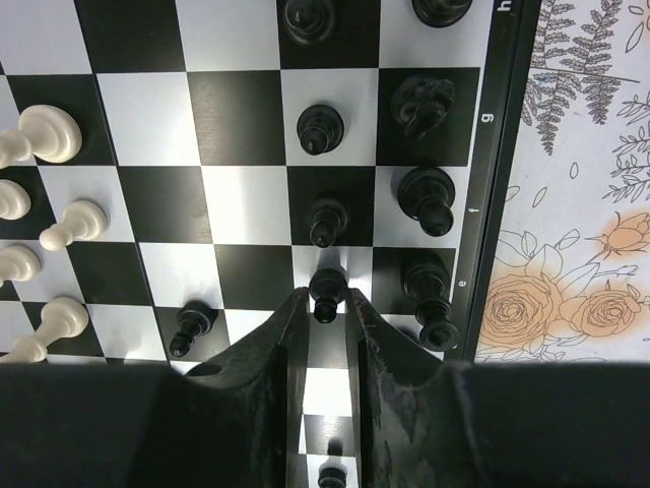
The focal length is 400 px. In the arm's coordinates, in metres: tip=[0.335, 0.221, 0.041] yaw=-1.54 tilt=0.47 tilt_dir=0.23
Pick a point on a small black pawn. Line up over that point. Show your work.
Small black pawn: at (328, 285)
Spot straight below the gripper: (324, 300)
Error right in the image ≈ 0.001 m
Error up in the image ≈ 0.004 m
Image right, in the arm's axes = (cos(yaw), sin(yaw)) = (cos(-1.54), sin(-1.54)) = (0.031, -1.000)
Image up, in the arm's axes = (-sin(yaw), cos(yaw)) = (1.000, 0.031)
Move = error right × image right + error up × image up = 0.001 × (0.031, -1.000) + 0.004 × (1.000, 0.031) = (0.004, -0.001) m
Target = tip + move = (0.335, 0.221) + (0.004, -0.001) = (0.339, 0.220) m
Distance to move = √(0.004² + (-0.001)²) = 0.004 m
Lined up before the move (within 0.02 m)? 0.004 < 0.02, so yes
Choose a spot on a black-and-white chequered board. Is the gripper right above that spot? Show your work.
Black-and-white chequered board: at (186, 94)
Spot straight below the gripper: (324, 300)
Error right in the image ≈ -0.047 m
Error up in the image ≈ 0.072 m
Image right, in the arm's axes = (cos(yaw), sin(yaw)) = (cos(-1.54), sin(-1.54)) = (0.031, -1.000)
Image up, in the arm's axes = (-sin(yaw), cos(yaw)) = (1.000, 0.031)
Move = error right × image right + error up × image up = -0.047 × (0.031, -1.000) + 0.072 × (1.000, 0.031) = (0.071, 0.049) m
Target = tip + move = (0.335, 0.221) + (0.071, 0.049) = (0.406, 0.270) m
Distance to move = √(0.071² + 0.049²) = 0.086 m
Lined up (within 0.02 m)? 0.086 ≥ 0.02, so no
